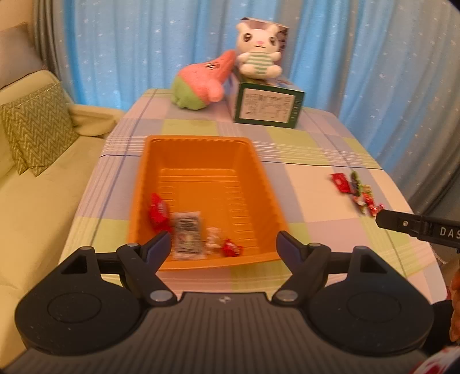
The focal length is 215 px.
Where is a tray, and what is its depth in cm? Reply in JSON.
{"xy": [201, 141], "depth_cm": 41.7}
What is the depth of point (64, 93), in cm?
89.0
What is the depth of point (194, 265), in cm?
22.9
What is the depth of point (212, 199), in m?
0.393
